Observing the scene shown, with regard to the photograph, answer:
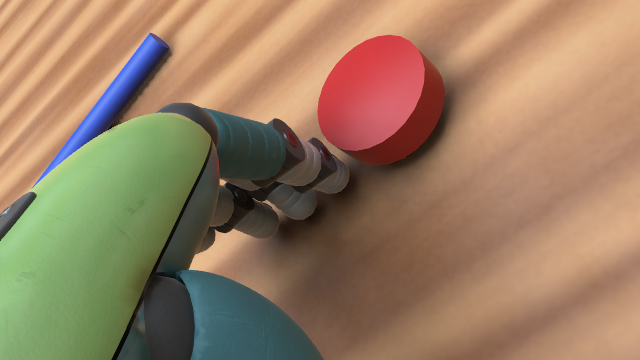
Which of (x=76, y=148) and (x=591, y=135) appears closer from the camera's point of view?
(x=591, y=135)

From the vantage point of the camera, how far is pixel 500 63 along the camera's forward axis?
0.206 metres

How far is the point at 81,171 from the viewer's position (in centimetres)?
11.0

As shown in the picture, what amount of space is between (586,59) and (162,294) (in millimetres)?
151

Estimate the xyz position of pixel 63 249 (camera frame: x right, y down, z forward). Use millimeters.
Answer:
(-38, 10, 90)

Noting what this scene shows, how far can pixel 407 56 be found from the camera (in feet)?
0.662

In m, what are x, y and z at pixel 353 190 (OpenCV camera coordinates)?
(0.013, 0.004, 0.227)

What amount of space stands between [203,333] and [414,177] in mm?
130

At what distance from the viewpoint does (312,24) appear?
276 millimetres

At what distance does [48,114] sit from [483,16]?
1.053 feet

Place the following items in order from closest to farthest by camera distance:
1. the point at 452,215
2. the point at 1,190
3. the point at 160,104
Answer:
1. the point at 452,215
2. the point at 160,104
3. the point at 1,190

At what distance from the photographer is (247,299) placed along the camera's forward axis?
10.4 cm

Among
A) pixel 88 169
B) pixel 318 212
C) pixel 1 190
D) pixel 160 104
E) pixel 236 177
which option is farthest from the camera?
pixel 1 190

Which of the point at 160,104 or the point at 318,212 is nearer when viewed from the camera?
the point at 318,212

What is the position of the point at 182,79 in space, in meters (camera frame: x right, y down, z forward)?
(-0.075, -0.054, 0.329)

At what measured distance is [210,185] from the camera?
0.124 metres

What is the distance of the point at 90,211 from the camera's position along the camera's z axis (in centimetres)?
9.9

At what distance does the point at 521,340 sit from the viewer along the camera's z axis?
170 millimetres

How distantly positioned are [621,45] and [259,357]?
14.7 cm

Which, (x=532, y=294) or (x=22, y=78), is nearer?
(x=532, y=294)

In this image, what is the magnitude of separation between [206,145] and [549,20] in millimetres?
130

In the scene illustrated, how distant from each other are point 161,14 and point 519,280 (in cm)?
28.0

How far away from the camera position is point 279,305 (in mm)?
230
